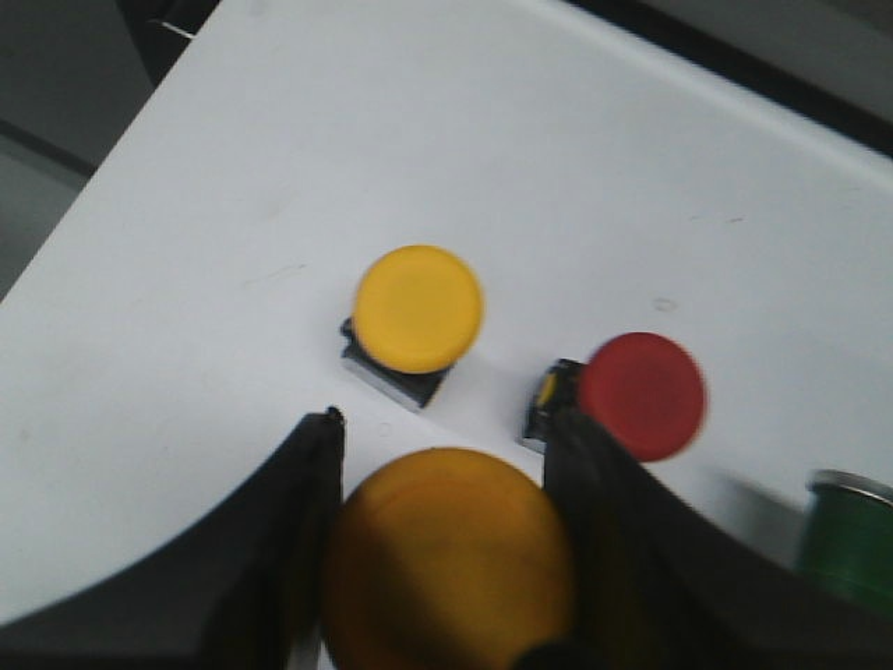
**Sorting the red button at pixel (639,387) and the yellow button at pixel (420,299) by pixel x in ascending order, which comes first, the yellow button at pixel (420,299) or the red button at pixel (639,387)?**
The yellow button.

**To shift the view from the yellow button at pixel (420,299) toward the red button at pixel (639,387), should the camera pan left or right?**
Right.

